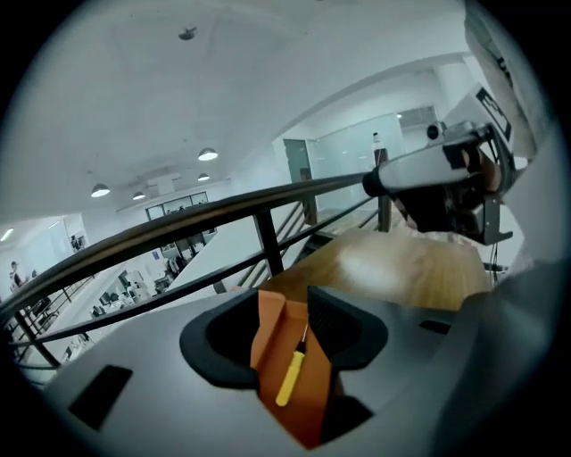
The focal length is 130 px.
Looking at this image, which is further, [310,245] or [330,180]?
[310,245]

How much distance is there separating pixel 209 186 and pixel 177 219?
665.2cm

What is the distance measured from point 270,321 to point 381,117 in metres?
4.24

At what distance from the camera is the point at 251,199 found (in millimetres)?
419

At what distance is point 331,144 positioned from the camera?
3.63 m

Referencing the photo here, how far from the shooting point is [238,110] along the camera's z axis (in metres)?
2.82

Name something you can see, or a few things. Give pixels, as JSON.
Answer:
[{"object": "box", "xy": [308, 406]}, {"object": "screwdriver", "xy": [289, 380]}]

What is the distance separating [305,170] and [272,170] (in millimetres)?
1530

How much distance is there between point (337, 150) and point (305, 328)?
441.5 cm

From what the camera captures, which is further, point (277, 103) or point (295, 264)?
point (277, 103)

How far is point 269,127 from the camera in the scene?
253.0 cm

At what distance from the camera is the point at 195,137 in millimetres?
3294

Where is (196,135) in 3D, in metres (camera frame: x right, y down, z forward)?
(-2.627, -2.718, 3.190)

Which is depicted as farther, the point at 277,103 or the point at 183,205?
the point at 183,205

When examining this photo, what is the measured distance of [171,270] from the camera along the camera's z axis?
17.612 ft

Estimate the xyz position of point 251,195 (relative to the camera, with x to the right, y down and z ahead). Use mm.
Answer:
(-105, -95, 419)

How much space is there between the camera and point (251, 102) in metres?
2.52

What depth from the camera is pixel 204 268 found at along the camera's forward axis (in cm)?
154.3
